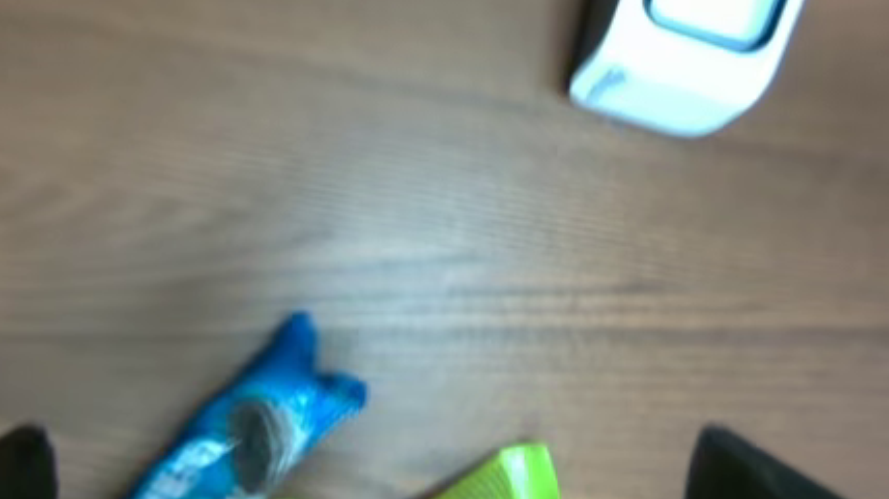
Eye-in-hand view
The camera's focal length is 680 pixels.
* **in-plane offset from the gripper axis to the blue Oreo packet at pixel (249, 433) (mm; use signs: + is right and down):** (-52, 155)
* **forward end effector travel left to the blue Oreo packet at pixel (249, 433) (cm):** 17.0
